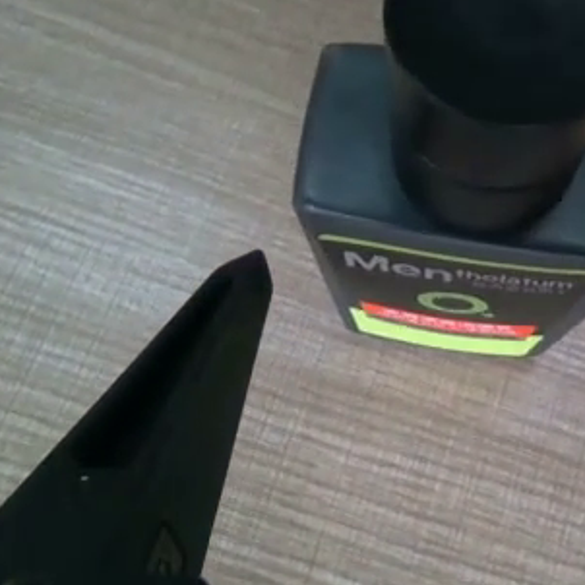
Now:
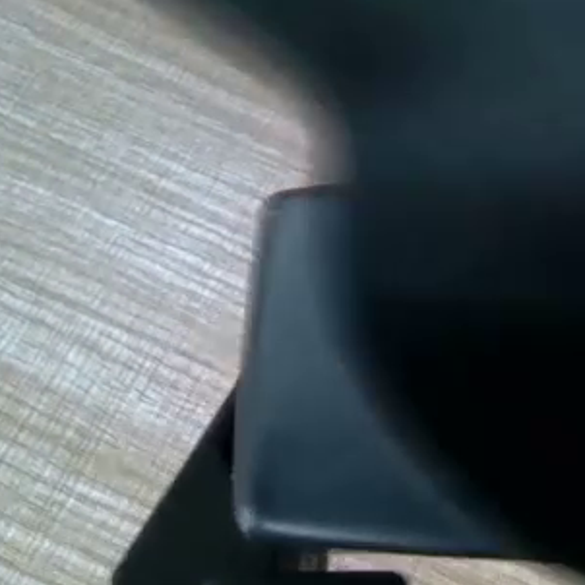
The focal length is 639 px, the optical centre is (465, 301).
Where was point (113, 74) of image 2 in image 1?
[37, 32]
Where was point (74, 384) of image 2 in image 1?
[32, 272]
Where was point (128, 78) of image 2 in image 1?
[51, 34]
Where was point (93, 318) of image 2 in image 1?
[42, 222]
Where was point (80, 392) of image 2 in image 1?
[37, 278]
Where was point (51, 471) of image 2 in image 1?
[21, 338]
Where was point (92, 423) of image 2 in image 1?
[49, 300]
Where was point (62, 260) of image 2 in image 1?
[12, 180]
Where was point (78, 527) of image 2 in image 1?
[47, 376]
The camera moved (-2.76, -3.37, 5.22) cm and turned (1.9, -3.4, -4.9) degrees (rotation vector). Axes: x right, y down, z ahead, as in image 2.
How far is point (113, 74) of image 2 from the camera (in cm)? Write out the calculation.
In image 1: (37, 32)
Lens distortion: small
With the camera's turn undone = (37, 32) rotated by (-1.9, 3.4, 4.9) degrees = (117, 33)
Disparity in y = 33 - 74 = -41 px
Pixels from centre = 33 - 301 = -268 px
Depth = (focal length * move down - pixels from centre * move ahead) / disparity = (639 * (-3.37) - (-268) * 5.22) / (-41) = (-2153.43 - (-1398.96)) / (-41) = -754.47 / (-41) = 18.4 cm
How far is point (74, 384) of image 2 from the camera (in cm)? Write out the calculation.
In image 1: (32, 272)
Lens distortion: small
With the camera's turn undone = (32, 272) rotated by (-1.9, 3.4, 4.9) degrees = (89, 260)
Disparity in y = 260 - 384 = -124 px
Pixels from centre = 260 - 301 = -41 px
Depth = (focal length * move down - pixels from centre * move ahead) / disparity = (639 * (-3.37) - (-41) * 5.22) / (-124) = (-2153.43 - (-214.02)) / (-124) = -1939.41 / (-124) = 15.6 cm
